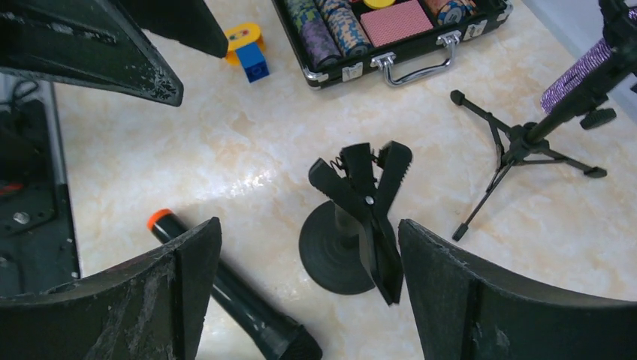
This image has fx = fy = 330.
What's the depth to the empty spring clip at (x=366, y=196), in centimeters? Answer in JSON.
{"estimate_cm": 15.6}
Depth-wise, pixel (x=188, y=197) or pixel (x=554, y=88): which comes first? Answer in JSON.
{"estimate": "pixel (x=554, y=88)"}
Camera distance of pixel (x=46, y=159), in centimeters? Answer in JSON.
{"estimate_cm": 43.3}
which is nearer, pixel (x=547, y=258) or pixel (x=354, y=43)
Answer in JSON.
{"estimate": "pixel (x=547, y=258)"}
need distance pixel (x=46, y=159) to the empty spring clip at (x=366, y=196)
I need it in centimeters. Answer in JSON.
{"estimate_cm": 48.0}
